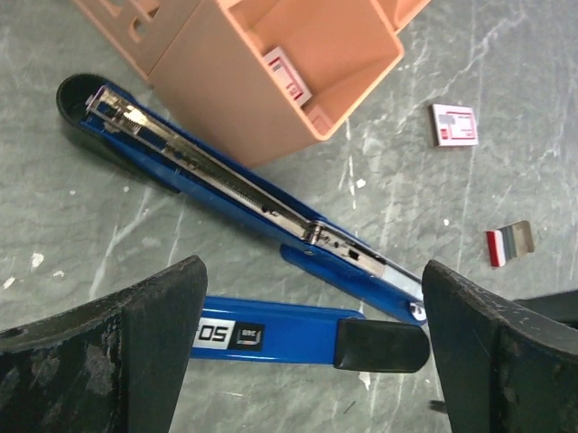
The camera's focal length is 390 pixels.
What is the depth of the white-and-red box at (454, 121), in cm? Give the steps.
Real size ~ 3.9 cm
Opposite edges: (452, 105), (457, 146)
Size in the image = sqrt((457 - 452)**2 + (146 - 105)**2) = 41 px
Distance = focal length * real size / size in the image = 390 * 3.9 / 41 = 37.1 cm
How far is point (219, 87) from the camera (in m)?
0.172
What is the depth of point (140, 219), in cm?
19.7
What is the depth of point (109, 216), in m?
0.188
